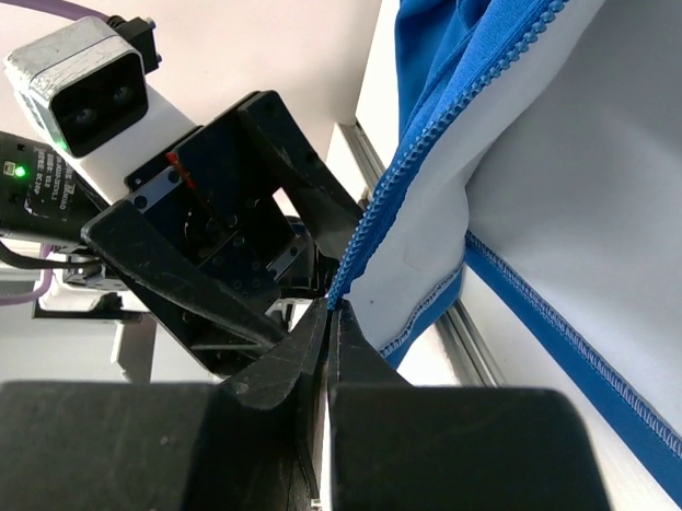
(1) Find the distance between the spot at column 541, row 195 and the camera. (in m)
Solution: 0.258 meters.
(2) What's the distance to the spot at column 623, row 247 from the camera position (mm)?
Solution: 204 millimeters.
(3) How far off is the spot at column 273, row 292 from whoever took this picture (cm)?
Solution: 23.4 centimeters.
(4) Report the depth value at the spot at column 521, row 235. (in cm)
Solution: 27.3 centimeters.
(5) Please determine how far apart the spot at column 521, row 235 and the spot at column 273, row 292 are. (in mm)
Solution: 161 millimeters.
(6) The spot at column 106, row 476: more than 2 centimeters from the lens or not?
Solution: Yes.
